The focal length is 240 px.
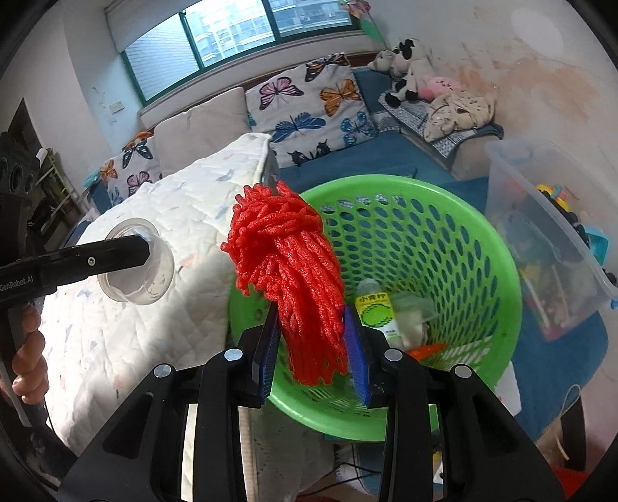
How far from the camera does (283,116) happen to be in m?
0.982

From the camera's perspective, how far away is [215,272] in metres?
0.243

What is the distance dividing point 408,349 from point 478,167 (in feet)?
2.310

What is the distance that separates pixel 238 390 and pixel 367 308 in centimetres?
27.8

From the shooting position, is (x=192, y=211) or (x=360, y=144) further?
(x=360, y=144)

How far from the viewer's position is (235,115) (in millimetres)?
984

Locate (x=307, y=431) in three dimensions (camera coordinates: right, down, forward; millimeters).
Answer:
(-5, 231, 236)

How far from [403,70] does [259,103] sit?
713mm

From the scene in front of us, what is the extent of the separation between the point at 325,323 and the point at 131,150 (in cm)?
151.3

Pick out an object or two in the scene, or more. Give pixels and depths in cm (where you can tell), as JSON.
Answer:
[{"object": "yellow-green carton", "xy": [376, 309], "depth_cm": 31.2}, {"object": "green mesh basket", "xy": [502, 247]}, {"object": "clear storage bin", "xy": [548, 216]}]

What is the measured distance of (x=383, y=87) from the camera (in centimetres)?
100.4

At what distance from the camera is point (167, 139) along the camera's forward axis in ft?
3.347

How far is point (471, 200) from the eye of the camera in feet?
2.014

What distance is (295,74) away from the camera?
90.2 cm

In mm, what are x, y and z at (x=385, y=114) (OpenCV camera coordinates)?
(393, -712, 1072)

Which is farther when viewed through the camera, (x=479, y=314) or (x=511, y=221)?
(x=511, y=221)

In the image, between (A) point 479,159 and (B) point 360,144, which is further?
(B) point 360,144

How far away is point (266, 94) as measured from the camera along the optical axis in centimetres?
94.0
